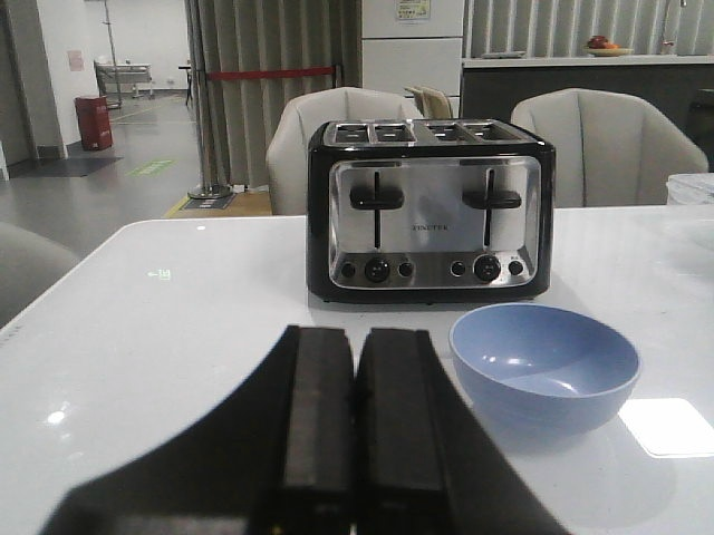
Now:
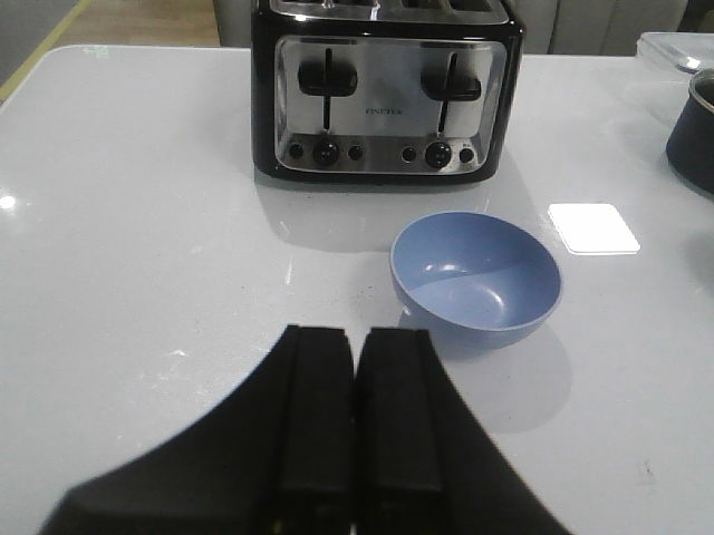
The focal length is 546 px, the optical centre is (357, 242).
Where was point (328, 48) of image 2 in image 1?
[376, 171]
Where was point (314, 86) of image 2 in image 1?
[365, 202]
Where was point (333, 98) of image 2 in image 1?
[382, 214]
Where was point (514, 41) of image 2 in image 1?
[546, 155]
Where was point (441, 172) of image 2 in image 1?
[492, 284]
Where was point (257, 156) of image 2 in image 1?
[311, 280]
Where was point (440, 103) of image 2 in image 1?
[483, 214]
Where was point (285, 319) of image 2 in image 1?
hidden
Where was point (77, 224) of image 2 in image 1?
[138, 344]
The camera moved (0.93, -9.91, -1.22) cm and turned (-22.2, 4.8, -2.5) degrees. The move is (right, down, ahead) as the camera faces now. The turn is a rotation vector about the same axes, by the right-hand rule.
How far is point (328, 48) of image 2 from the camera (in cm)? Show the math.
In image 1: (376, 171)
Lens distortion: small
Without the rotation = (376, 171) rotated by (22.2, -4.8, 2.5) degrees = (338, -68)
Parallax in y = -68 - 48 = -116 px
Pixels from centre = -68 - 242 = -310 px
Depth = (focal length * move down - pixels from centre * move ahead) / parallax = (546 * (-9.91) - (-310) * (-1.22)) / (-116) = (-5410.86 - 378.2) / (-116) = -5789.06 / (-116) = 49.9 cm
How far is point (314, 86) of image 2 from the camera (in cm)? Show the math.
In image 1: (365, 202)
Lens distortion: small
Without the rotation = (365, 202) rotated by (22.2, -4.8, 2.5) degrees = (324, -30)
Parallax in y = -30 - 86 = -116 px
Pixels from centre = -30 - 242 = -272 px
Depth = (focal length * move down - pixels from centre * move ahead) / parallax = (546 * (-9.91) - (-272) * (-1.22)) / (-116) = (-5410.86 - 331.84) / (-116) = -5742.7 / (-116) = 49.5 cm
